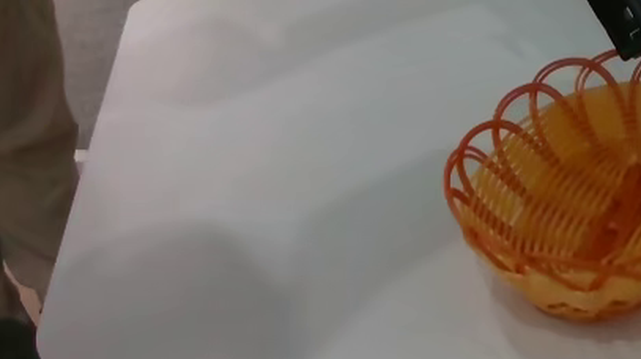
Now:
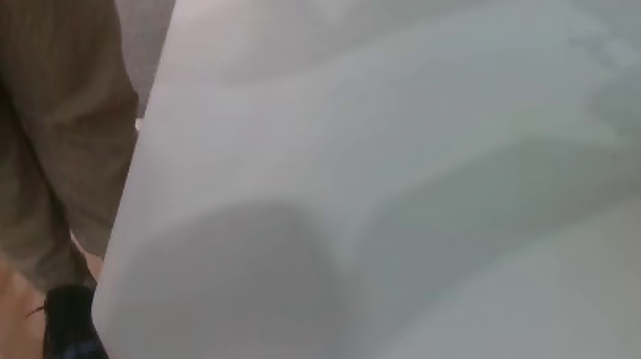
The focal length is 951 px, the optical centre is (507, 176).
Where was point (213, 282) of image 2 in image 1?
[155, 305]
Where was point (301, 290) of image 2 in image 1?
[243, 312]
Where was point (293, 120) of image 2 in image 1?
[238, 148]
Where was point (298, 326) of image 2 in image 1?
[240, 347]
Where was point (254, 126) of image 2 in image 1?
[198, 154]
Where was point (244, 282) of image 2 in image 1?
[187, 305]
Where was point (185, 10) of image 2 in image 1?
[130, 39]
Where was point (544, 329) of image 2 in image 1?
[480, 349]
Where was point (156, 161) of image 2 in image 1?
[99, 187]
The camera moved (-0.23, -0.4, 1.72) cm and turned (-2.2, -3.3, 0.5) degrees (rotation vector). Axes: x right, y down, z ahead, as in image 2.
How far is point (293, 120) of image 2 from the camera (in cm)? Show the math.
Match in image 1: (238, 148)
Lens distortion: small
Corrected for the turn = (238, 148) rotated by (2.2, 3.3, -0.5) degrees = (295, 114)
Shift in y = 114 - 120 = -6 px, too small to triangulate
Estimated depth ≈ 49.6 cm
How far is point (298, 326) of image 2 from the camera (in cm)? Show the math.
Match in image 1: (240, 347)
Lens distortion: small
Corrected for the turn = (240, 347) rotated by (2.2, 3.3, -0.5) degrees = (301, 309)
Shift in y = 309 - 326 = -17 px
Pixels from centre = 309 - 176 = 133 px
Depth = (focal length · move down - pixels from centre · move ahead) / shift = (951 · (-0.4) - 133 · 1.72) / (-17) = (-380.4 - 228.76) / (-17) = -609.16 / (-17) = 35.8 cm
